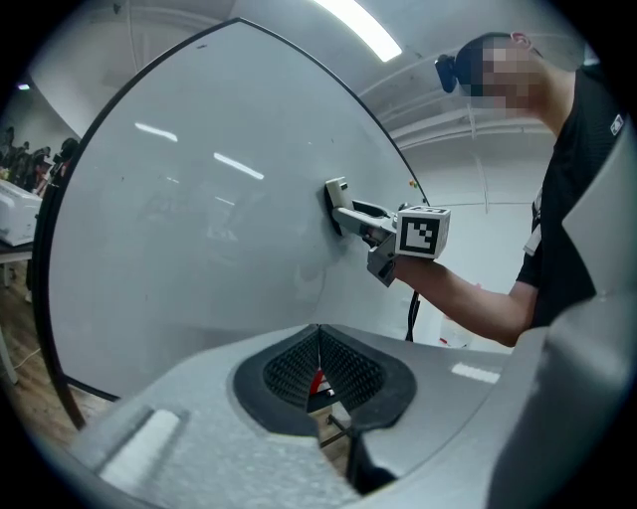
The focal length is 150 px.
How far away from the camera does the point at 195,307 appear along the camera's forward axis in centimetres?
17.3

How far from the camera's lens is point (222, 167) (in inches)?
7.33

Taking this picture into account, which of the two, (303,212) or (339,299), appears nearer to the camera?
(303,212)

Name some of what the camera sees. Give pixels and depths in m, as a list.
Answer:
- eraser [337, 198]: 0.268 m
- board [180, 230]: 0.160 m

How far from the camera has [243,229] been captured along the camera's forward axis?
214 millimetres

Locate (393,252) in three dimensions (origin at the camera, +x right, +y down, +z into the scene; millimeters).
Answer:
(120, -1, 230)

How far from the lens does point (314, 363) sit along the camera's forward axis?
9.4 centimetres

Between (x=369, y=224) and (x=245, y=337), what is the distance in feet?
0.920

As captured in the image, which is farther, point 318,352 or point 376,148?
point 376,148

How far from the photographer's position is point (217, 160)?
180mm

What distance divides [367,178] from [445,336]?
1.268 meters

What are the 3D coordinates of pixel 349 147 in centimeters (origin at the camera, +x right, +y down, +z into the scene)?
(8.0, -28.0, 34.8)

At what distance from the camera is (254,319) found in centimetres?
22.7

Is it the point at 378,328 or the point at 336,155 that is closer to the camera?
the point at 336,155

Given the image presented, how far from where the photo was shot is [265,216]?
23.3 cm

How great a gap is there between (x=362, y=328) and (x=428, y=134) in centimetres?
212.8

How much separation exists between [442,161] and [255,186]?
2309 mm

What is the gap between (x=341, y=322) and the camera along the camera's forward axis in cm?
35.5
